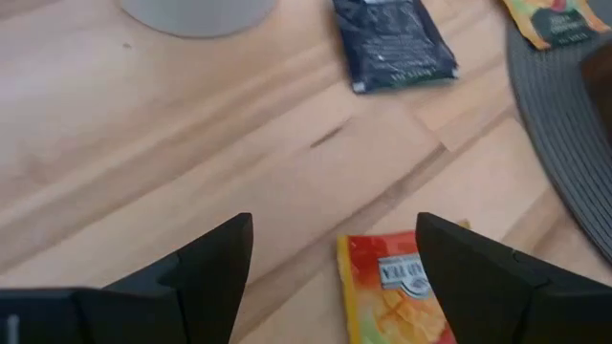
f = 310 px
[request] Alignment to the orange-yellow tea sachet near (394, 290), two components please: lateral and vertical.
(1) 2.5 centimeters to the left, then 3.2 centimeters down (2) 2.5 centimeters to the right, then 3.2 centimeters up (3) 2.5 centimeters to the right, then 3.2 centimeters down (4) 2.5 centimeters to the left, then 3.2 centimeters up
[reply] 3
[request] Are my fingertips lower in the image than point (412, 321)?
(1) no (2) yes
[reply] 1
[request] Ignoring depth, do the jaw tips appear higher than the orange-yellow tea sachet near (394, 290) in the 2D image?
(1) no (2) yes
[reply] 2
